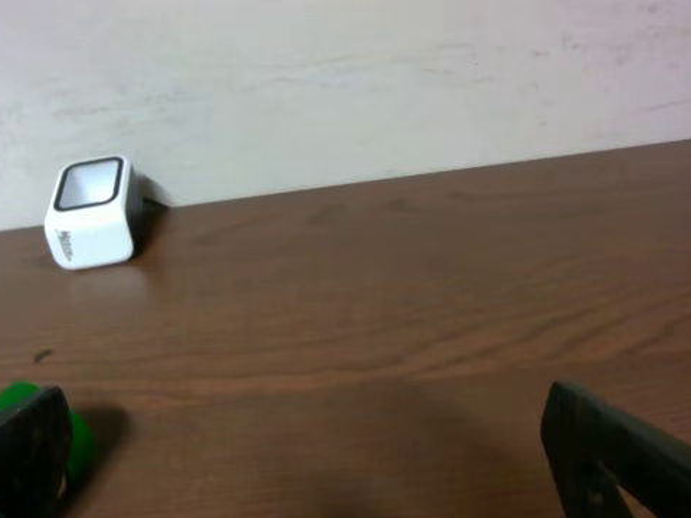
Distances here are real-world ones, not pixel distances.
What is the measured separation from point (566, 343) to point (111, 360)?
33.8 centimetres

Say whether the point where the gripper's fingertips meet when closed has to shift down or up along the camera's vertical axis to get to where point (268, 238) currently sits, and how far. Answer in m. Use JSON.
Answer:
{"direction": "up", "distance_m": 0.057}

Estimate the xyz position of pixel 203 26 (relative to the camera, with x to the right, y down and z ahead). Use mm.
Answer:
(-155, -254, 494)

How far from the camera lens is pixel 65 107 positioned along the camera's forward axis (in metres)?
0.522

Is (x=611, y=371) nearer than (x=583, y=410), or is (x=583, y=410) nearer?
(x=583, y=410)

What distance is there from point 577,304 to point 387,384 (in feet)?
0.530

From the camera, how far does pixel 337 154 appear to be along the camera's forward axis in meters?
0.581

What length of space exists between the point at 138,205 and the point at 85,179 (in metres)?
0.064

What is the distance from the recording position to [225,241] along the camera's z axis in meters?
0.506

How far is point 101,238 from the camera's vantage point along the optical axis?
0.466 meters

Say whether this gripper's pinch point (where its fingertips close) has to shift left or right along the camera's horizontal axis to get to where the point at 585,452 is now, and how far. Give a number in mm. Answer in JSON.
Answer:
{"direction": "right", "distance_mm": 52}

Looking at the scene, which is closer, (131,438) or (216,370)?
(131,438)

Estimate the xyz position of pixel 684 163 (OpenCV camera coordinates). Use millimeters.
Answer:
(372, -106, 549)

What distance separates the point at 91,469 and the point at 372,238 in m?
0.314

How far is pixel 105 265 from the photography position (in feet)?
1.594

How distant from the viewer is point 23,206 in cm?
58.2

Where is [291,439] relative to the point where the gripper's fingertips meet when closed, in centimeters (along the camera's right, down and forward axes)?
(-2.4, 7.6, 18.8)

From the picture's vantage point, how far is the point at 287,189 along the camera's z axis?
1.970 ft

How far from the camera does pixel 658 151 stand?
58.2cm

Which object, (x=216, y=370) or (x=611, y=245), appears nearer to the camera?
(x=216, y=370)

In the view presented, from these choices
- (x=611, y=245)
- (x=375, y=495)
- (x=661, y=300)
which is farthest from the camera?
(x=611, y=245)

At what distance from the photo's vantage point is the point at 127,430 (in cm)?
29.8

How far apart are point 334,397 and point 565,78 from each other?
46.6 cm

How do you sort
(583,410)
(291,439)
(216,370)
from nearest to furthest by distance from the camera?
(583,410) → (291,439) → (216,370)

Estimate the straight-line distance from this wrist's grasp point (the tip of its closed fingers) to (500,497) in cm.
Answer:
19.4

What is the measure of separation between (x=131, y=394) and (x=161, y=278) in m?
0.155

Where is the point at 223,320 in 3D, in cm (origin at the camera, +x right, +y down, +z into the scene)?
(-10.4, 5.2, 38.9)
